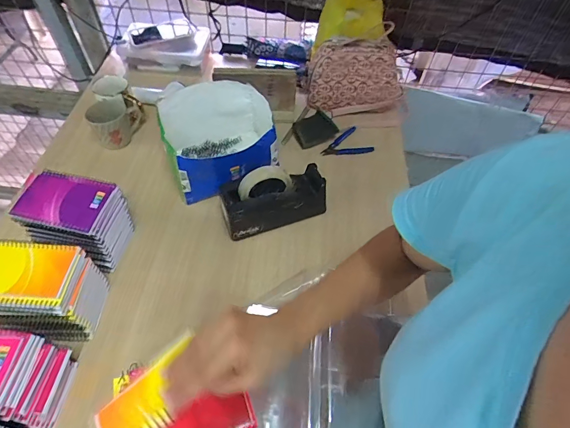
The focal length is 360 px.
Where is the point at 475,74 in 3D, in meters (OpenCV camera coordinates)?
(0.661, -0.484, 1.262)

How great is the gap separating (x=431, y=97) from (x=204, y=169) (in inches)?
37.21

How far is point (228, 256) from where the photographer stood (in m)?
0.73

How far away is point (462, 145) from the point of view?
1345mm

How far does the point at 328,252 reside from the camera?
76.7 cm

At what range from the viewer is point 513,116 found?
129.3cm

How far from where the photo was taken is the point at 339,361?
61.4 cm

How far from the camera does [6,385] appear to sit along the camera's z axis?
435 mm

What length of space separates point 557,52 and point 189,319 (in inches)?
54.42

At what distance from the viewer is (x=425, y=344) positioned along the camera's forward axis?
0.879 feet

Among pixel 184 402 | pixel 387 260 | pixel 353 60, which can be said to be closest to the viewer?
pixel 184 402

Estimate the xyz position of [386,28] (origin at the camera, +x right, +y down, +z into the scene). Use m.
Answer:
(0.263, -0.481, 0.940)

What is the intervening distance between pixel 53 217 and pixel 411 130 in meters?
1.14

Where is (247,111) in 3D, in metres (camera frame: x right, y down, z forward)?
(-0.090, -0.247, 0.880)

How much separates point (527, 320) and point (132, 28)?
1.26 meters

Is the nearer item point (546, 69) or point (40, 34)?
point (40, 34)

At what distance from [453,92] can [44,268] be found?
1333 millimetres

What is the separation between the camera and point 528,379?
7.92 inches

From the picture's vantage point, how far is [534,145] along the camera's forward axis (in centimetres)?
24.0

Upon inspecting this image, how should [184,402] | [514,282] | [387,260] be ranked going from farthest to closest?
[387,260]
[184,402]
[514,282]

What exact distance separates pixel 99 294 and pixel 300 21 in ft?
3.13

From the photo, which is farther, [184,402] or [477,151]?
[477,151]

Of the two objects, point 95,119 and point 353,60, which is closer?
point 95,119
